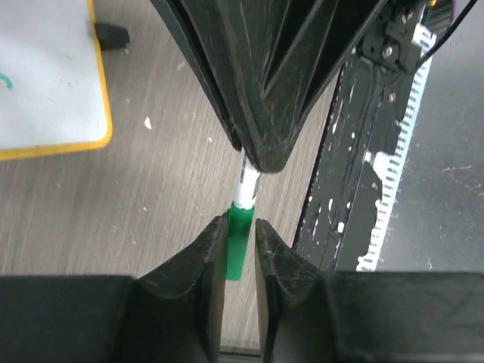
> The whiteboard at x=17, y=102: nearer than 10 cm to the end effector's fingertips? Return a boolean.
false
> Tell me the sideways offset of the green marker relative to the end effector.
0.1 cm to the right
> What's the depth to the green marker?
14.3 cm
